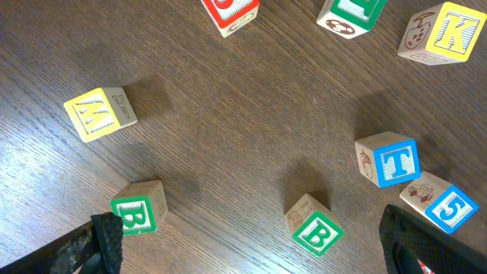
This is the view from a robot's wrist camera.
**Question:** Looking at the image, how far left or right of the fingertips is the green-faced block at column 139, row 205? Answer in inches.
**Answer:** 3.0 inches left.

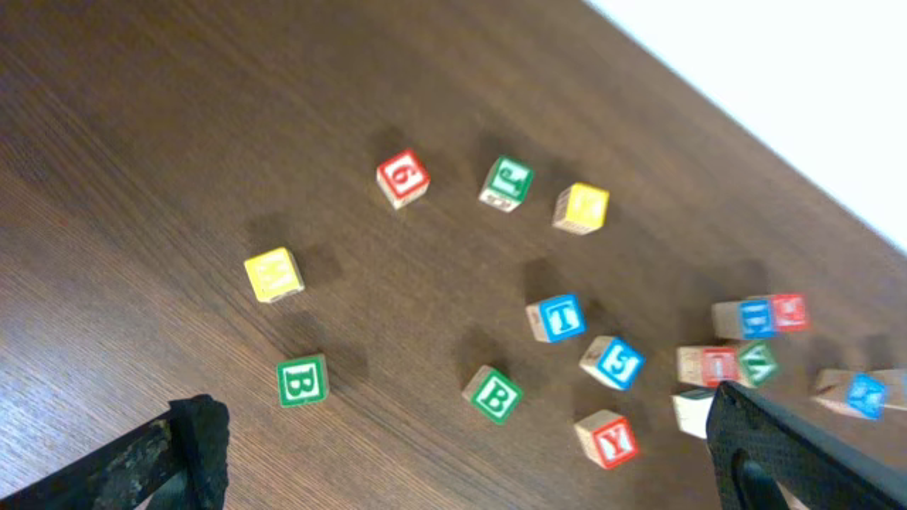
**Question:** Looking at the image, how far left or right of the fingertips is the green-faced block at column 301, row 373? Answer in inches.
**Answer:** 4.2 inches left.

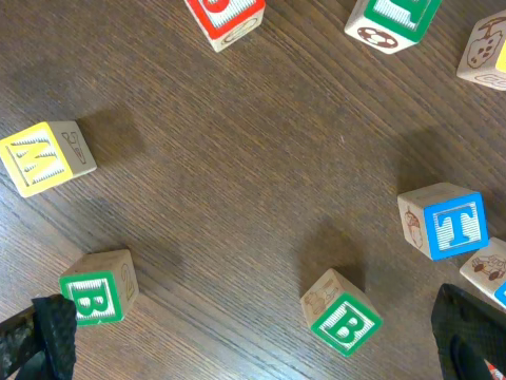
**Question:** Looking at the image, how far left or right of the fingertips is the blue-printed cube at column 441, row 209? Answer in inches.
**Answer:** 4.0 inches right.

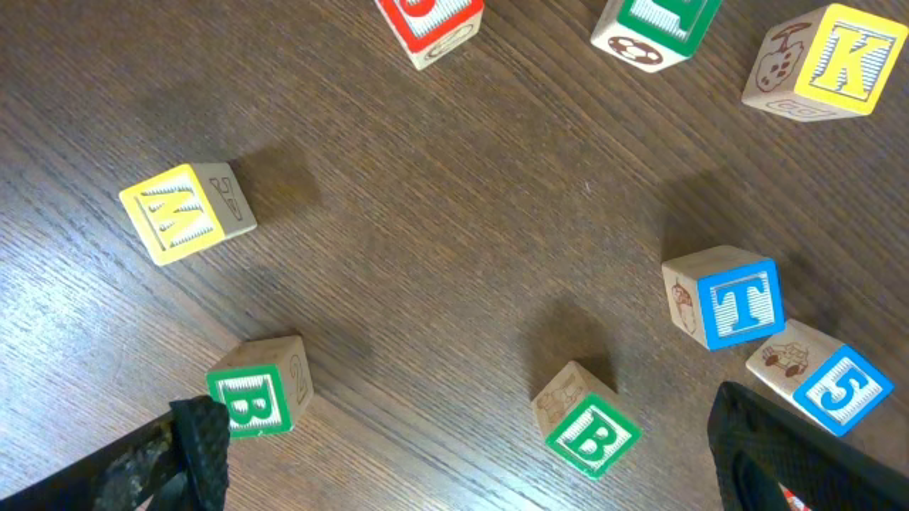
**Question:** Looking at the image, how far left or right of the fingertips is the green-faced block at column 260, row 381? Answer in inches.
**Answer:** 3.0 inches left.

